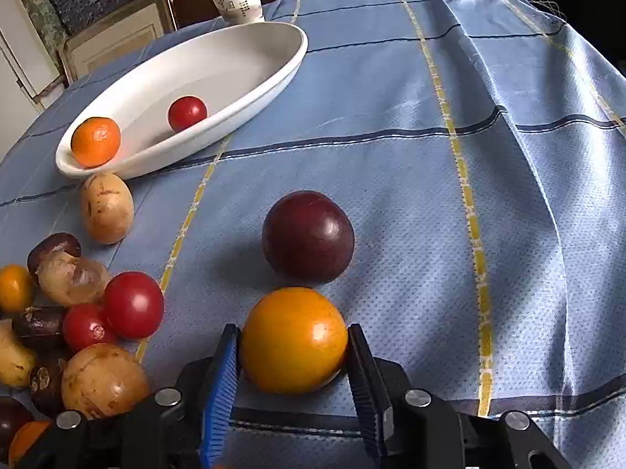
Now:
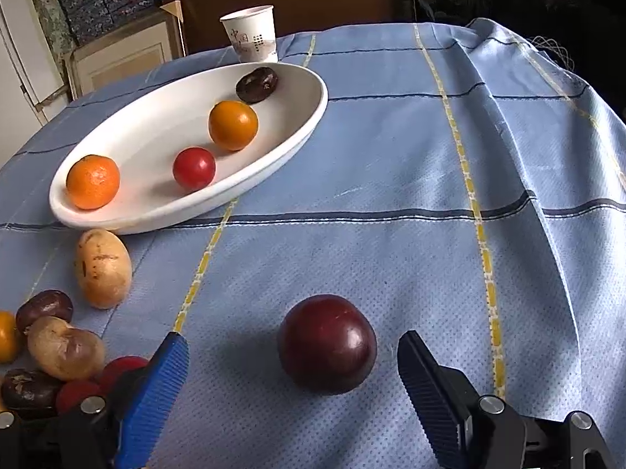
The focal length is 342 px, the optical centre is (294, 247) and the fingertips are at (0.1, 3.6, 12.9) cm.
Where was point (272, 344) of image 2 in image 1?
[260, 251]
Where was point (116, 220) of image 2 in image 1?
[117, 164]
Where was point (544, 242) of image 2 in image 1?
[515, 148]
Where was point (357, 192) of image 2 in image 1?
[337, 121]
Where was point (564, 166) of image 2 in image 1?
[540, 91]
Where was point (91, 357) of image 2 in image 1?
[96, 282]
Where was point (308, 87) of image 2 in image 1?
[288, 35]
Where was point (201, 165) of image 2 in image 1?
[193, 110]
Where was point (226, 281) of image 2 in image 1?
[219, 206]
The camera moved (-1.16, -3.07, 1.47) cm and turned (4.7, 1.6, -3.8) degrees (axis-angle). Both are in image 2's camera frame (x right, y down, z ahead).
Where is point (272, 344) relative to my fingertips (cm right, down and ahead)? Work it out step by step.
Same point in image 1: (260, 251)
Lens distortion: small
With the camera's turn undone = (260, 251) rotated by (-4.7, -1.6, 3.8) degrees = (249, 277)
Disparity in y = 277 - 344 = -67 px
Pixels from centre = 277 - 247 = 30 px
Depth = (focal length * move down - pixels from centre * move ahead) / disparity = (342 * (-3.07) - 30 * 1.47) / (-67) = (-1049.94 - 44.1) / (-67) = -1094.04 / (-67) = 16.3 cm
Right of the camera = (x - centre x) * depth / focal length = (272 - 294) * 16.3 / 342 = -1.0 cm
Down from the camera = (y - centre y) * depth / focal length = (344 - 247) * 16.3 / 342 = 4.6 cm
Offset = (right, down, depth) - fingertips = (-1.0, 4.6, 16.3) - (0.1, 3.6, 12.9) = (-1.1, 1.0, 3.4) cm
Between the fingers? no
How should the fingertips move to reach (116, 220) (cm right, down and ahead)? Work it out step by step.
Same point in image 1: (117, 164)
Lens distortion: too large to triangulate
Depth ≈ 18.2 cm
Right of the camera ≈ -10.6 cm
Down from the camera ≈ -1.6 cm
Offset = (right, down, depth) - fingertips = (-10.6, -1.6, 18.2) - (0.1, 3.6, 12.9) = (-10.7, -5.2, 5.3) cm
Between the fingers? no
